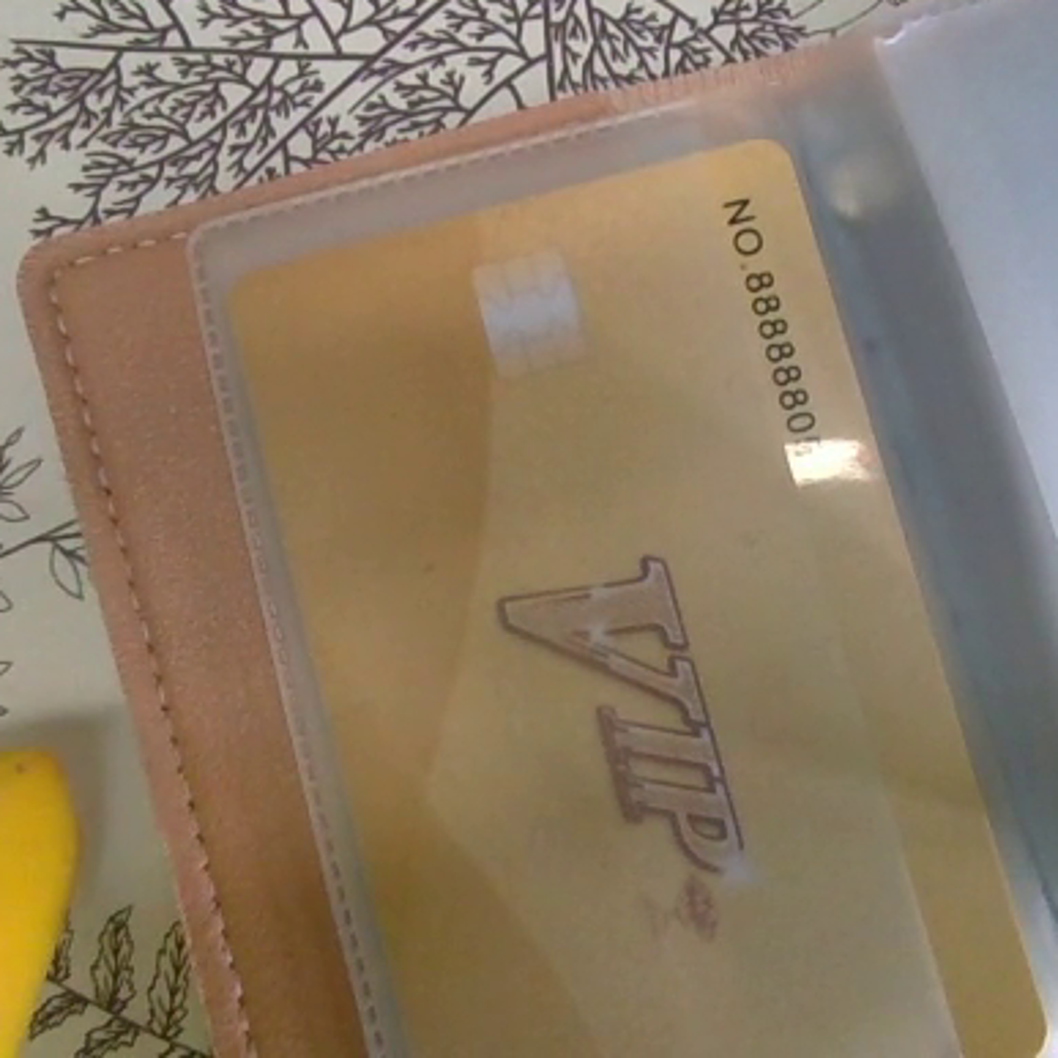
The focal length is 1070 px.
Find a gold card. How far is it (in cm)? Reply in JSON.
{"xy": [646, 764], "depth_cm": 9.2}
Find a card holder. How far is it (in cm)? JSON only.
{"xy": [567, 796], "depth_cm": 9.2}
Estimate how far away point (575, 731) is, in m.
0.09
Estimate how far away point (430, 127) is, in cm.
11.0
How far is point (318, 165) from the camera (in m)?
0.11
